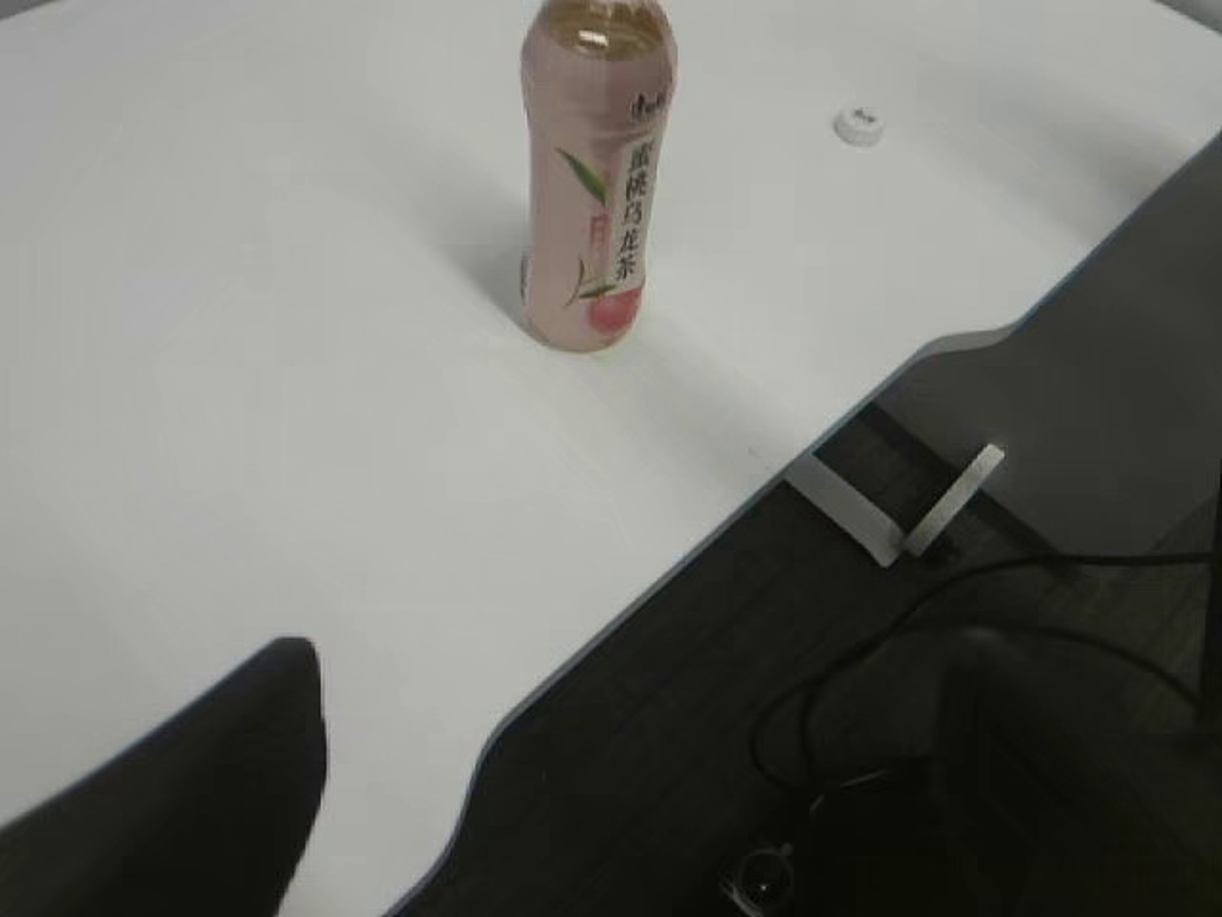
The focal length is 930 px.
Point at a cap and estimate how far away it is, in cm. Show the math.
Pixel: (860, 128)
Edge pixels: (833, 127), (883, 127)
Apparent size = 883 - 833 = 50 px
Actual size: about 2.5 cm
Distance from the camera = focal length * actual size / apparent size = 930 * 2.5 / 50 = 46.5 cm
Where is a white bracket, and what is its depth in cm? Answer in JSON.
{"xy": [955, 497], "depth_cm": 107.0}
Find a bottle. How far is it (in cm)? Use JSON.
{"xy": [596, 191], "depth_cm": 32.2}
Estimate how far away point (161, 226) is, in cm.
40.7
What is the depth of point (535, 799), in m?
0.913
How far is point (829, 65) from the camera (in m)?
0.529
